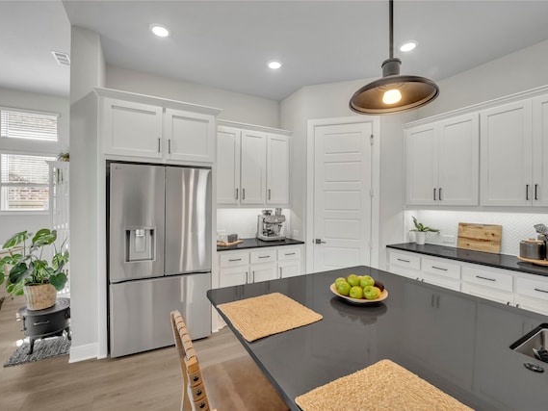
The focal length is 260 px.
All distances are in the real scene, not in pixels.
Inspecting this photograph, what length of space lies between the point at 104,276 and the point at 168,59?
2410mm

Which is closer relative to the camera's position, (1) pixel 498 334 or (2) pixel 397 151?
(1) pixel 498 334

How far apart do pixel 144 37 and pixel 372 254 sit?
347 centimetres

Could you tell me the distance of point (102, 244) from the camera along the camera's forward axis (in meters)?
2.43

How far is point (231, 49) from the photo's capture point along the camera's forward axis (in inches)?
109

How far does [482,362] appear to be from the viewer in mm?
915

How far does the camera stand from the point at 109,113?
8.01ft

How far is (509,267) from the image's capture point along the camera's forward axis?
2260mm

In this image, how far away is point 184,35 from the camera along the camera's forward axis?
252 cm

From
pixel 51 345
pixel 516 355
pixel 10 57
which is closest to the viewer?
pixel 516 355

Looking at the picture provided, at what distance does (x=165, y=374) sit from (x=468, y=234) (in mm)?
3494

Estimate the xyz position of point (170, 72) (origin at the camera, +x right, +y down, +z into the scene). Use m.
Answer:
(-1.29, -1.66, 3.25)

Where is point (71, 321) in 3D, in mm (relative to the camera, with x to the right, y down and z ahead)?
(-1911, 1099, 2448)

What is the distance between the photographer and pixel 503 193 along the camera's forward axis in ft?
8.54

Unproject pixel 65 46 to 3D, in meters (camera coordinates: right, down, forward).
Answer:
(-2.49, -1.89, 3.08)

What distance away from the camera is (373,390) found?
0.79 metres

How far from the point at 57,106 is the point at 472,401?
650 cm

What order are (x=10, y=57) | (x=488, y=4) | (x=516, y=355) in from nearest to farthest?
(x=516, y=355)
(x=488, y=4)
(x=10, y=57)

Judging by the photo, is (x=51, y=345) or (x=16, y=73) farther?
(x=16, y=73)

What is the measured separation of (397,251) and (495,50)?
2.35 meters

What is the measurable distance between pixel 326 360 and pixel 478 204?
2734 millimetres

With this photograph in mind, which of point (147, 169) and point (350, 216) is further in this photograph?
point (350, 216)

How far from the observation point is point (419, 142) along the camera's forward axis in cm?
328
